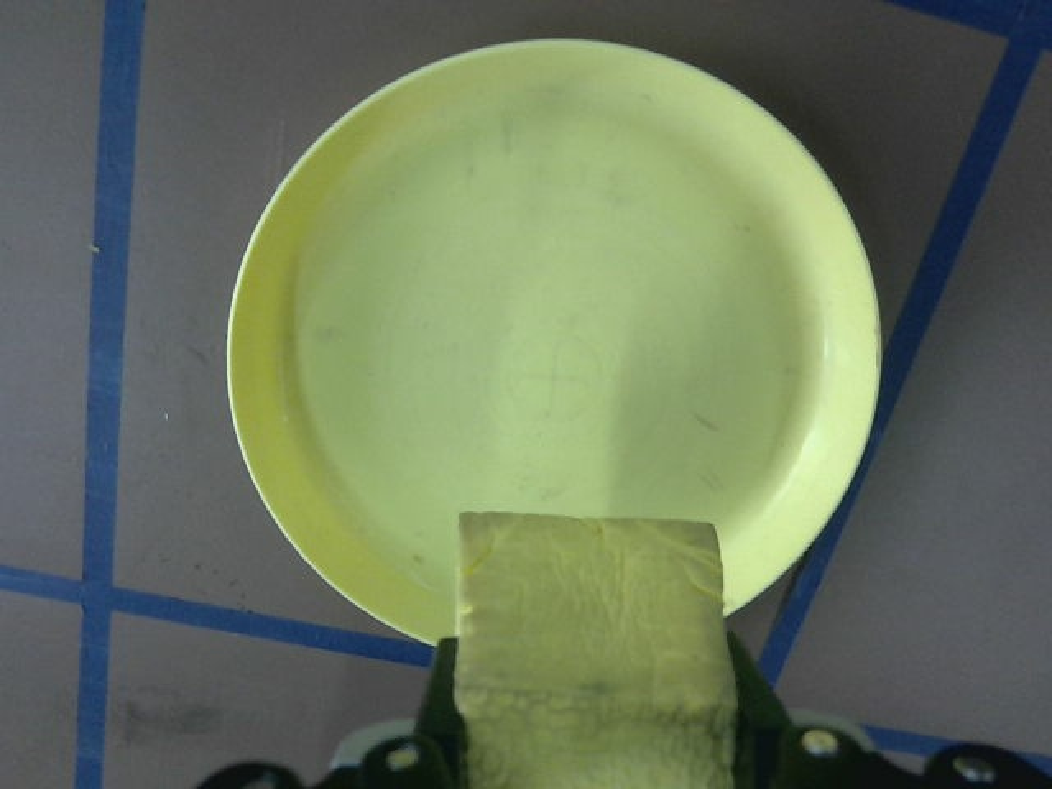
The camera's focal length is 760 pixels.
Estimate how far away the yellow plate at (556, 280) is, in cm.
21.8
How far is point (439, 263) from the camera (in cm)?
22.3
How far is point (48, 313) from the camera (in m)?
0.229
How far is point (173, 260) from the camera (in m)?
0.224
